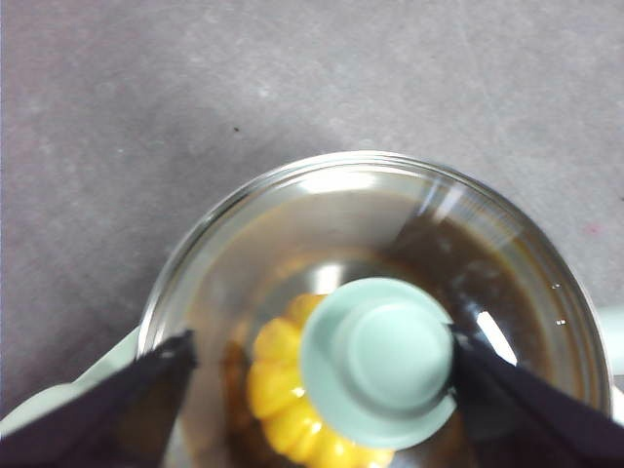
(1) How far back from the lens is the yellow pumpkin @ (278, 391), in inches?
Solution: 7.0 in.
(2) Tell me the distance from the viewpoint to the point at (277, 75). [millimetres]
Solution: 352 mm.
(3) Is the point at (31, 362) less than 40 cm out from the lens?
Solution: Yes.
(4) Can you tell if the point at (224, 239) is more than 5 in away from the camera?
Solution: Yes.
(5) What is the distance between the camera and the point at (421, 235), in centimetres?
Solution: 18.7 cm.
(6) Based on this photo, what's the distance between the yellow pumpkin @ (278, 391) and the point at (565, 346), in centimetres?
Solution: 10.9 cm.
